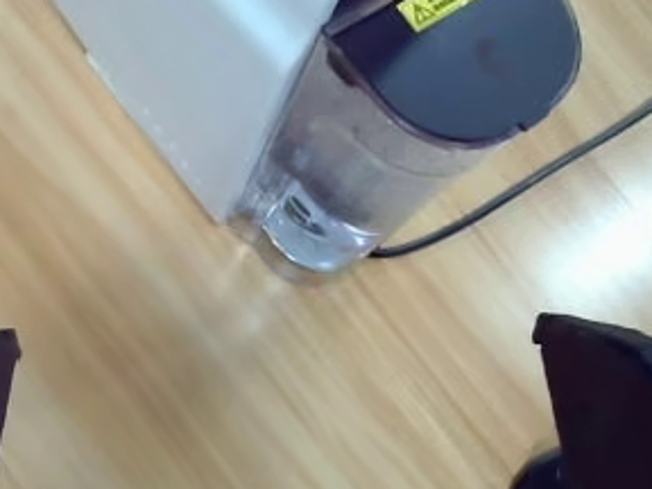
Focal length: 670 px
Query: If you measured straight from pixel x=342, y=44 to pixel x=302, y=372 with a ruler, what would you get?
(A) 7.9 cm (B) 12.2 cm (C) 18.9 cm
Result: C
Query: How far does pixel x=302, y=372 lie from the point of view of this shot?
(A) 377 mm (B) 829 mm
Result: A
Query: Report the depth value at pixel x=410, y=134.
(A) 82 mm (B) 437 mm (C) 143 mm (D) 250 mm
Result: D
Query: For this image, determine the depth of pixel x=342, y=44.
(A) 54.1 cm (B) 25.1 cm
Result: B
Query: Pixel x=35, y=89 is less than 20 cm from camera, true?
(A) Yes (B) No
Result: B
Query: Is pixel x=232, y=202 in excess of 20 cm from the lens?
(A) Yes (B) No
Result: A
